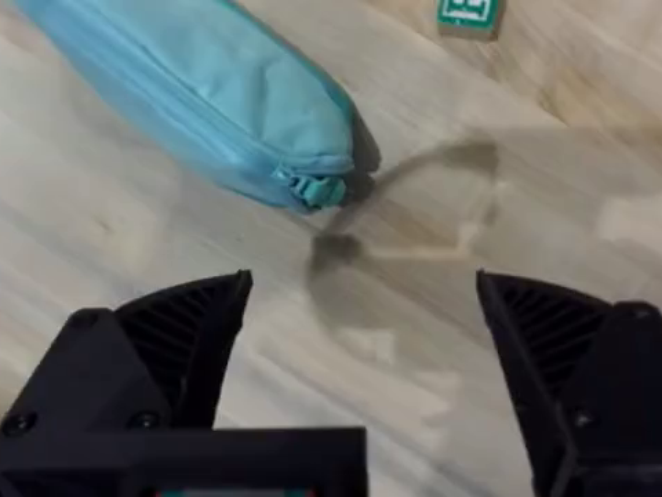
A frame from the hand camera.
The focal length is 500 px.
the spot at 517,152 observed depth ... 28.7 cm
distance from camera to the spot at 424,287 ... 31.5 cm
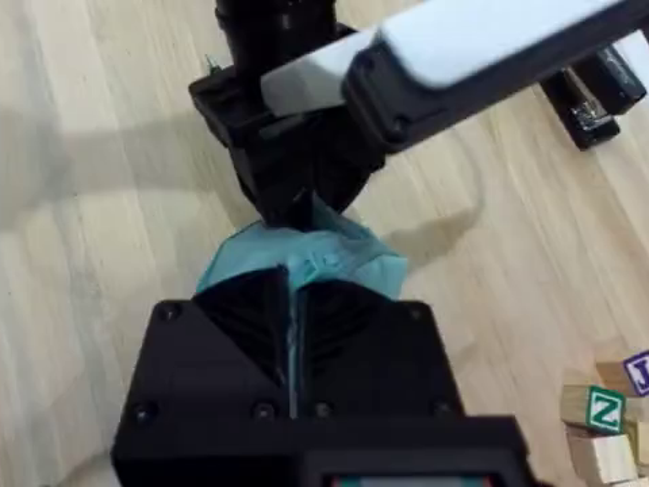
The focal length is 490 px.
the spot at 548,176 observed depth ... 46.7 cm
distance from camera to the black stapler at pixel 592,99 ... 45.8 cm
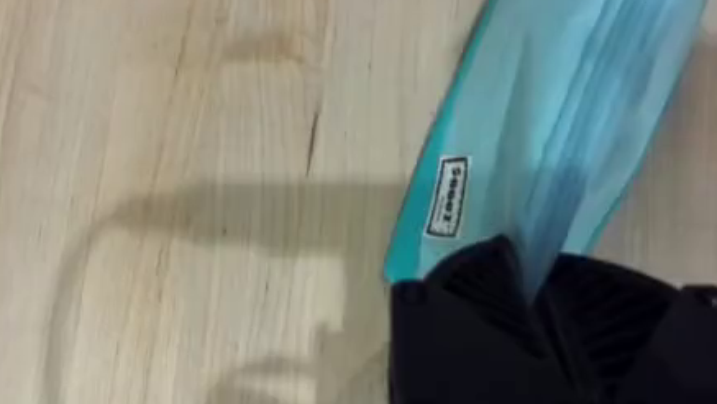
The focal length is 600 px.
the spot at 150,283 observed depth ... 27.0 cm
distance from camera to the spot at 368,0 ... 28.8 cm
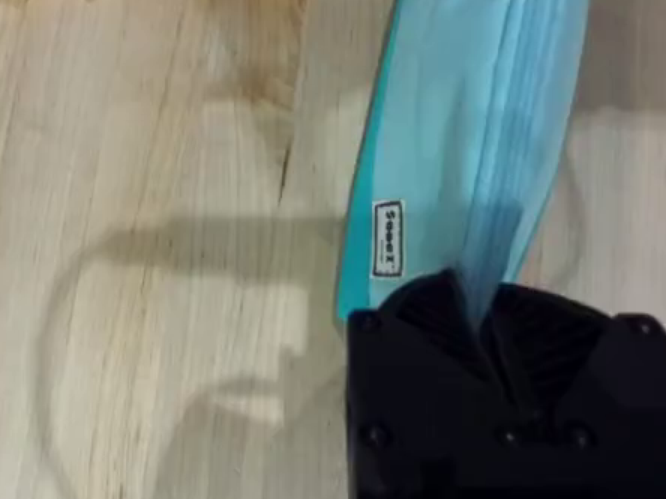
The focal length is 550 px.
the spot at 323,285 observed depth ... 27.3 cm
distance from camera to the spot at 107,159 ... 27.4 cm
